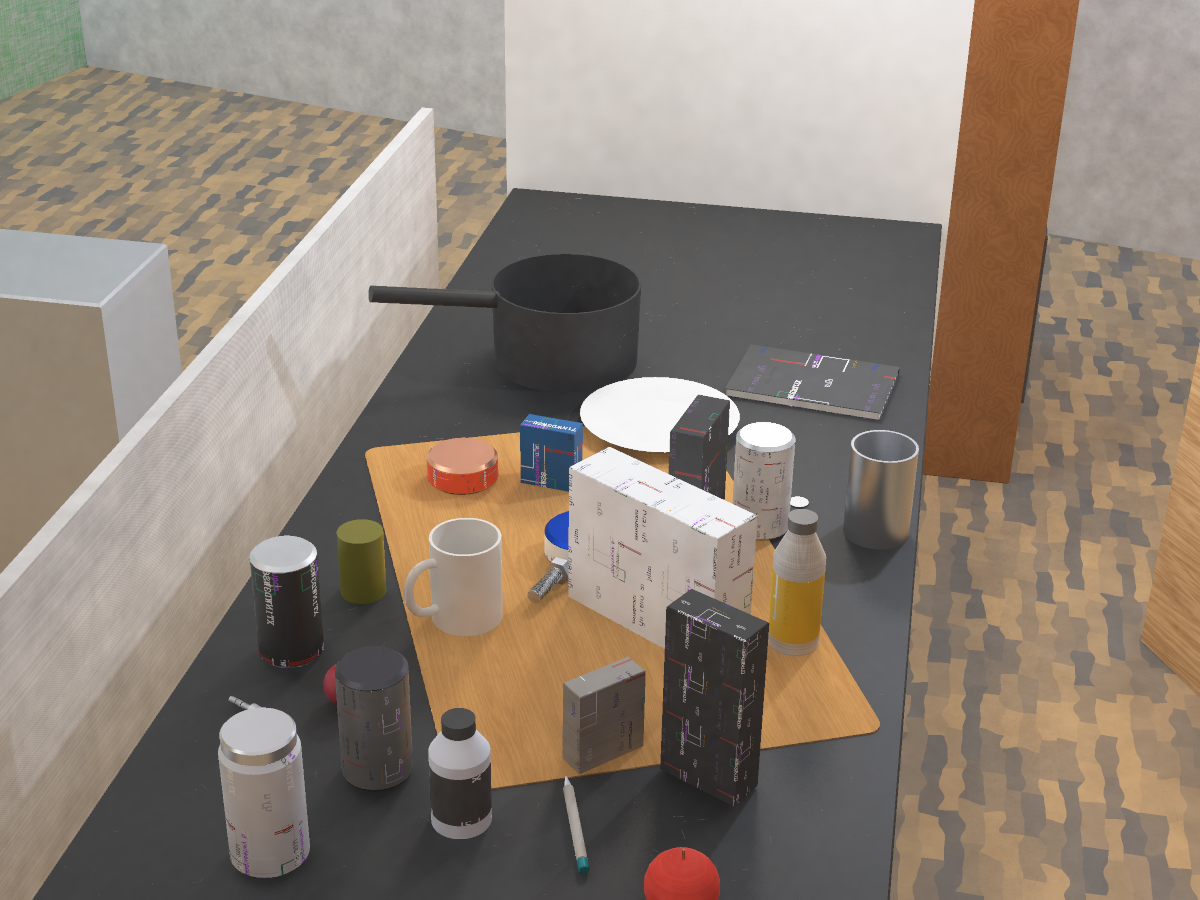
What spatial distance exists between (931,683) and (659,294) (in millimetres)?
777

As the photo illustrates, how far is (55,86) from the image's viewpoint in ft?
17.805

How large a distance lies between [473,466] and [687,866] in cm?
73.4

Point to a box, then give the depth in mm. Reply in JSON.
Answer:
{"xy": [603, 714], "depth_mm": 1636}

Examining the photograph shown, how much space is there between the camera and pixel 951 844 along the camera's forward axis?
2496 millimetres

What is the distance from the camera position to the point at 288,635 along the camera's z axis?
5.803 feet

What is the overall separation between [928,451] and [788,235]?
73.7 cm

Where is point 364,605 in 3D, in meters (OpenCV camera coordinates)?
(-0.252, 0.166, 1.893)

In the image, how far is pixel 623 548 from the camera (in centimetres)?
181.6

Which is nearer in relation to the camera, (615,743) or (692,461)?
(615,743)

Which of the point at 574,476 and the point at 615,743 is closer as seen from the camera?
the point at 615,743

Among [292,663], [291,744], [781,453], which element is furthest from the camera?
[781,453]

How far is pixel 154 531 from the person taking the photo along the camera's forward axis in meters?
2.020

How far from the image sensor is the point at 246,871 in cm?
152.1

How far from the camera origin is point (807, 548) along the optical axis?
5.798 feet

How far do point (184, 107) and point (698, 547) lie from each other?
12.918 feet

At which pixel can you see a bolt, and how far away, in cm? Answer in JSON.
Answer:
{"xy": [550, 579], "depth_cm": 190.6}

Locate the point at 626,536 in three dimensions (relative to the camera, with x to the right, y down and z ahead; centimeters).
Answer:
(2.7, 8.8, 180.6)

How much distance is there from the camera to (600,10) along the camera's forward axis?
2809 millimetres
